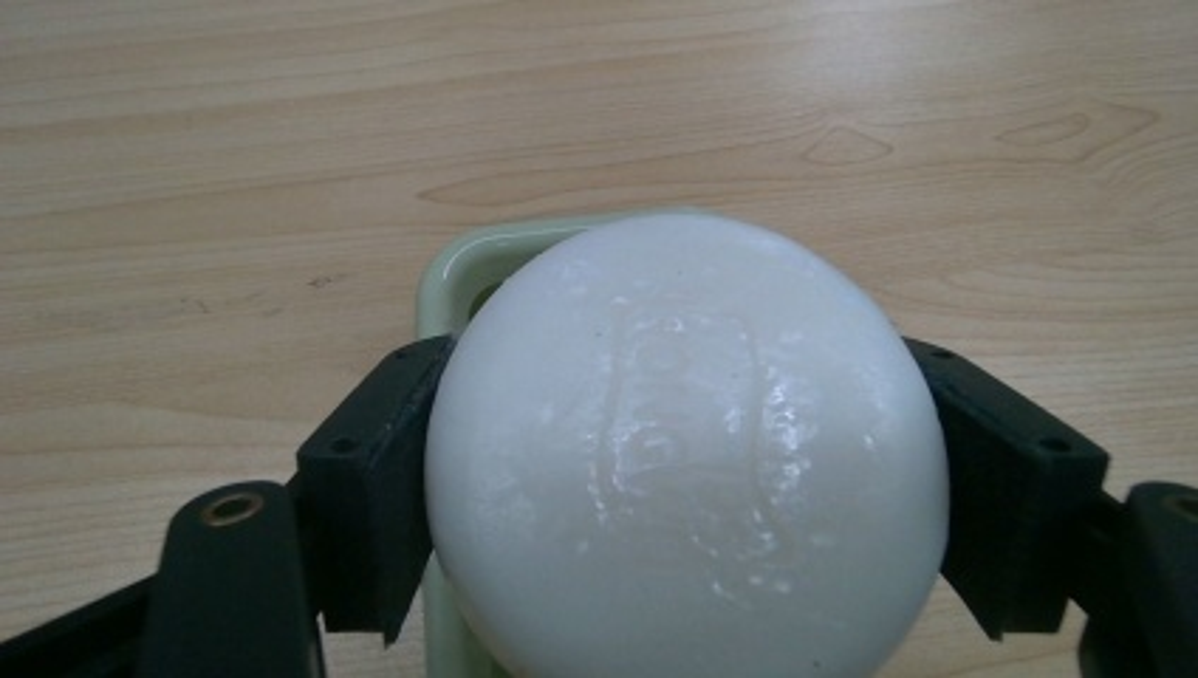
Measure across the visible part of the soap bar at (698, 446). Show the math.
Physical span ≈ 6.1 cm
Endpoints: (428, 446), (942, 446)
Span in pixels = 942 - 428 = 514 px
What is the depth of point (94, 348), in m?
0.172
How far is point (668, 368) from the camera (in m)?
0.070
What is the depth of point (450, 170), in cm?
19.8
